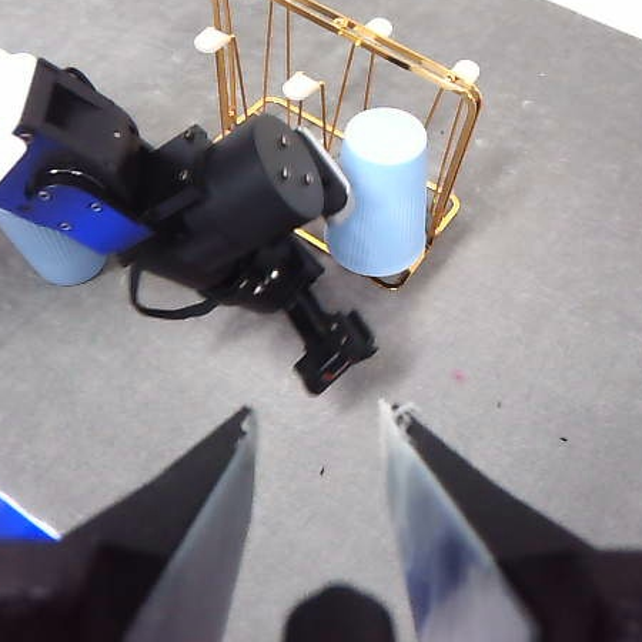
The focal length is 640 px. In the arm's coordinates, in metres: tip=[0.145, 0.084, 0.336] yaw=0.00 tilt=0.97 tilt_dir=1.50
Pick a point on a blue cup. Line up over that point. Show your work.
Blue cup: pixel (378, 236)
Where the gripper would land: (264, 632)
Gap right in the picture ≈ 0.062 m
Gap up in the picture ≈ 0.246 m
Picture right, in the arm's axes = (cos(yaw), sin(yaw)) = (cos(0.00), sin(0.00)) = (1.000, 0.000)
Picture up, in the arm's axes = (-sin(yaw), cos(yaw)) = (0.000, 1.000)
Move = gap right × picture right + gap up × picture up = 0.062 × (1.000, 0.000) + 0.246 × (0.000, 1.000) = (0.062, 0.246) m
Target = tip + move = (0.145, 0.084) + (0.062, 0.246) = (0.207, 0.330) m
Distance to move = √(0.062² + 0.246²) = 0.254 m
Lined up before moving (within 0.02 m)? 0.254 ≥ 0.02, so no
